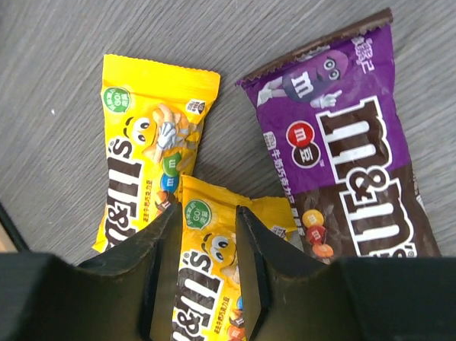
The lateral offset of the yellow candy bags at <152, 157> from the gripper fingertips is 3 centimetres to the left.
